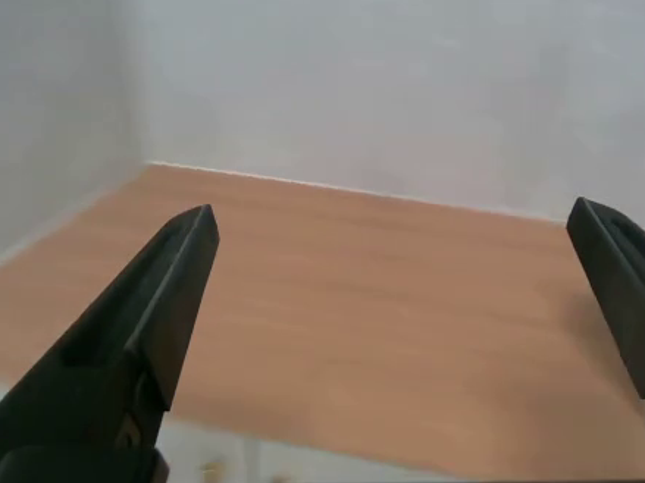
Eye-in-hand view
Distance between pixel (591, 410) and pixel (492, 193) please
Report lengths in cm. ~47.6 cm
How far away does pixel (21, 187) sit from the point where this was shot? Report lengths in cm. ~70.5 cm
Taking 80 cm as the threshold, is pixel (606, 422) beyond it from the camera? no
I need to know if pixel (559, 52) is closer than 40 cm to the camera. no
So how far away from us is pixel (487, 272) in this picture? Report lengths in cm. ~68.3 cm
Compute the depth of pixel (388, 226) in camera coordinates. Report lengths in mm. ~783 mm
